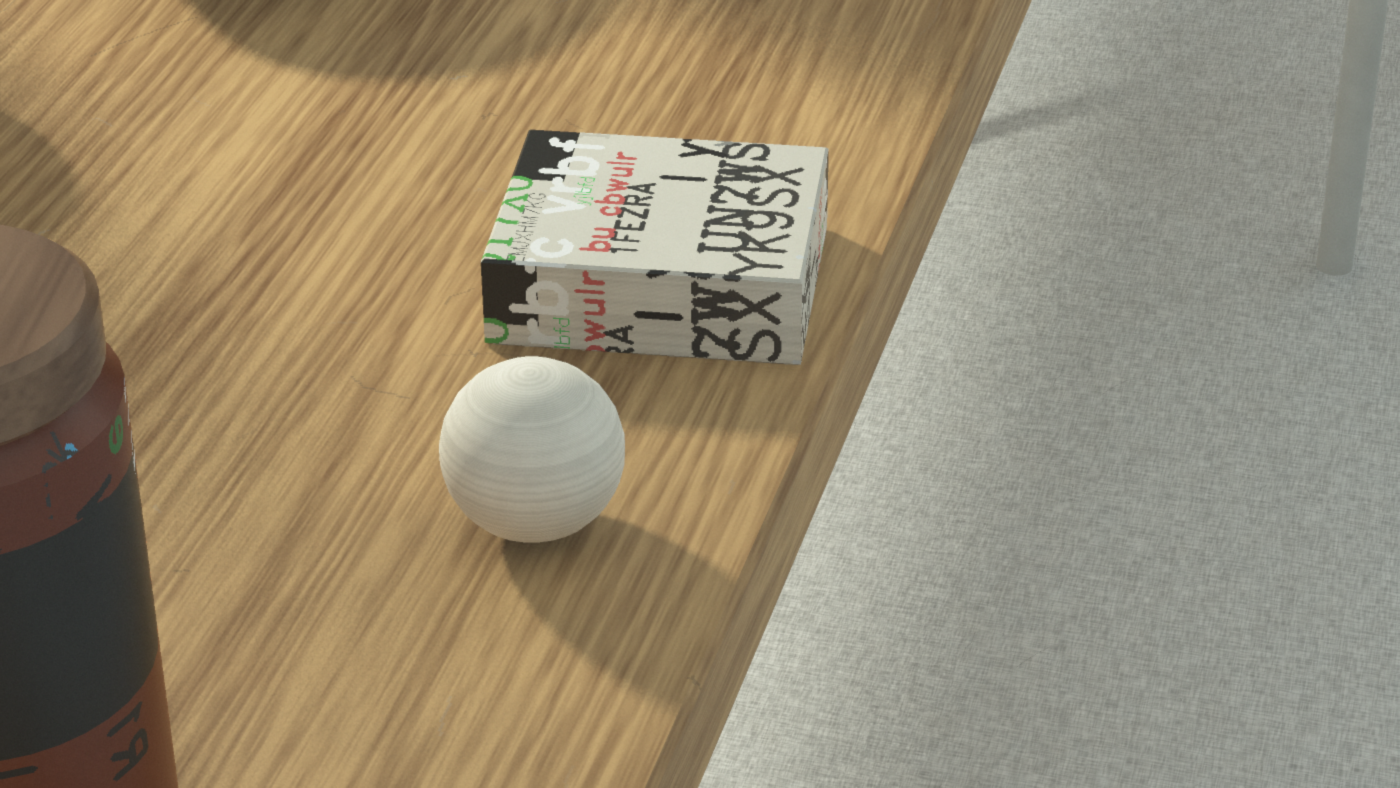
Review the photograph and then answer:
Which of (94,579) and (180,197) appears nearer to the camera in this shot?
(94,579)

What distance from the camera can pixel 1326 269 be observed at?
2.40m

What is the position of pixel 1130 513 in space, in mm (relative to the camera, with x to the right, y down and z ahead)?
(299, 83, 2140)

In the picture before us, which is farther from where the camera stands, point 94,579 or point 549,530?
point 549,530

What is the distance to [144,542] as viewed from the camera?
55.6 centimetres

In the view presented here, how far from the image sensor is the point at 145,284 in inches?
31.91

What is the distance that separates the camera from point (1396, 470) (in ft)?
7.16

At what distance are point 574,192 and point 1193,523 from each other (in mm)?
1390

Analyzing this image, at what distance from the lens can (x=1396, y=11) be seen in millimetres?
2768

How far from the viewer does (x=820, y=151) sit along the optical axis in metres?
0.82

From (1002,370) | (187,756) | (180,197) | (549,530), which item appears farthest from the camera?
(1002,370)

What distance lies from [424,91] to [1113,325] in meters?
1.50

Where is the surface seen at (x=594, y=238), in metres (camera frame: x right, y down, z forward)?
(-0.027, -0.039, 0.780)

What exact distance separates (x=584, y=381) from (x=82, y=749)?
18.6 centimetres

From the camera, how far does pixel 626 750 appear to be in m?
0.66

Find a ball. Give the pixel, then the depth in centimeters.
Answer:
(532, 449), 68.8 centimeters

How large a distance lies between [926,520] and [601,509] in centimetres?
144.1

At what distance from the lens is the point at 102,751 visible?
1.818 feet
